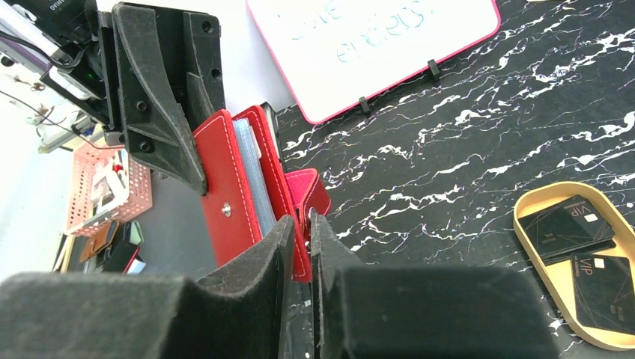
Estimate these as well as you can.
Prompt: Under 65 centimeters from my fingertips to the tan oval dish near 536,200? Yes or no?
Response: Yes

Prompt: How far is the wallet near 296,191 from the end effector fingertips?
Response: 1.5 inches

